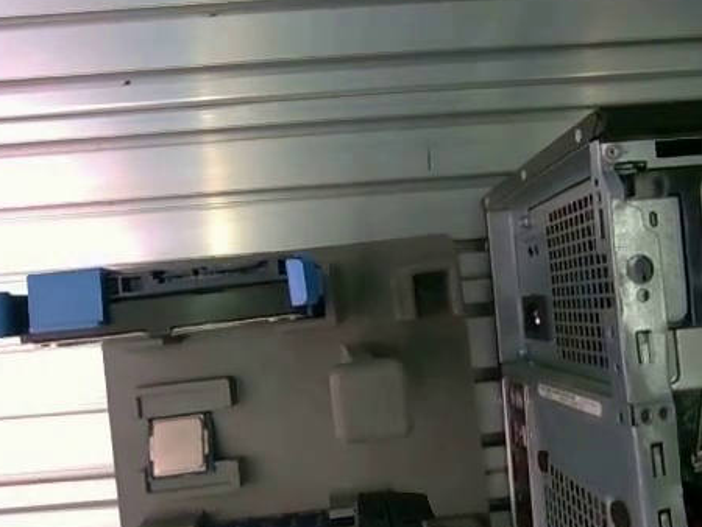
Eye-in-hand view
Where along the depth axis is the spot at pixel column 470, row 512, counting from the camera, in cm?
I'd estimate 36.5 cm.
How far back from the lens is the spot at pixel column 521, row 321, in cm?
It's about 35.9 cm away.
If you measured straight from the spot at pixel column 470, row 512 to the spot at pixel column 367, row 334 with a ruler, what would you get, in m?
Roughly 0.123 m.
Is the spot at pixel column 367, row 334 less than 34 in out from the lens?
Yes
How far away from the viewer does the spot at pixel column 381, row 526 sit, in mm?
Somewhere near 134 mm.
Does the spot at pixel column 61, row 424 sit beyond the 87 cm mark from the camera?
No
